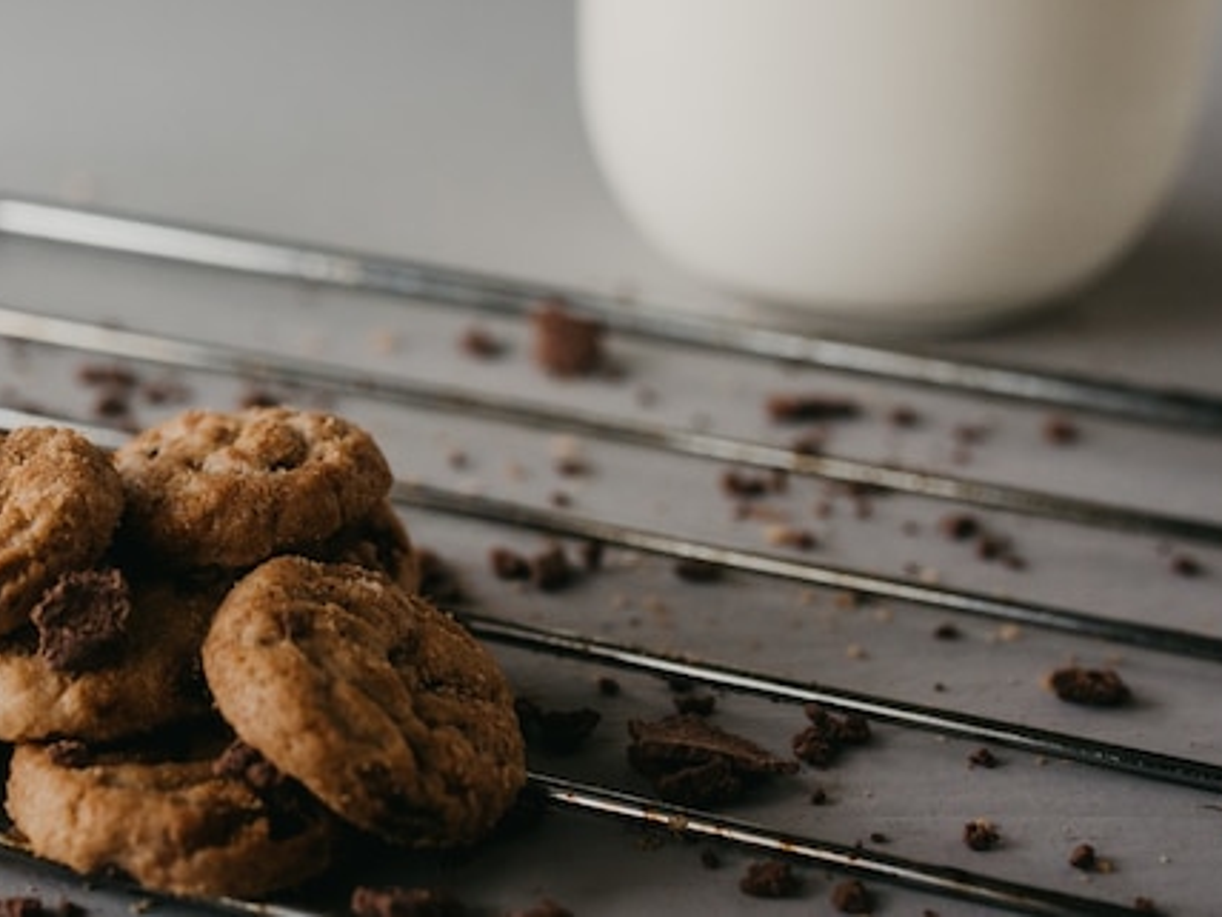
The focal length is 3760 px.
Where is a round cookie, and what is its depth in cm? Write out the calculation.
Position in the image: (167, 821)
Endpoints: (7, 792), (335, 852)
Size in pixels = √((335 - 7)² + (852 - 792)²) = 333 px
Actual size ≈ 3.4 cm
Depth = focal length · actual size / size in pixels = 3760 · 3.4 / 333 = 38.4 cm
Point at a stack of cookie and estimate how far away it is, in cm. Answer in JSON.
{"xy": [118, 649], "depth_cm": 38.5}
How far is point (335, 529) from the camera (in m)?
0.41
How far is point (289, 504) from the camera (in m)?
0.40
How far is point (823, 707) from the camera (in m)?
0.42
